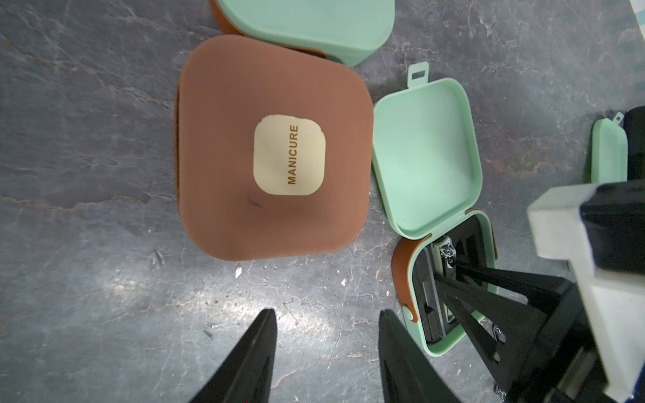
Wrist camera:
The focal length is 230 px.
Would the closed brown case @ (x=272, y=167) be farther from the viewpoint than the surface at (x=211, y=319)? Format: JSON
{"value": false}

Let me know the depth of the surface at (x=509, y=356). [mm] Format: JSON
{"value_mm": 146}

Check if the surface at (x=381, y=189) is closer to camera than the surface at (x=549, y=150). Format: JSON
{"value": true}

camera to the surface at (x=343, y=123) distance pls
[mm] Format: JSON
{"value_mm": 134}

The surface at (x=569, y=77) is how far from the camera in mm? Format: JSON
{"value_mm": 287}

Is the surface at (x=404, y=364) in excess of 51 millimetres from the lens? Format: JSON
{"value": true}

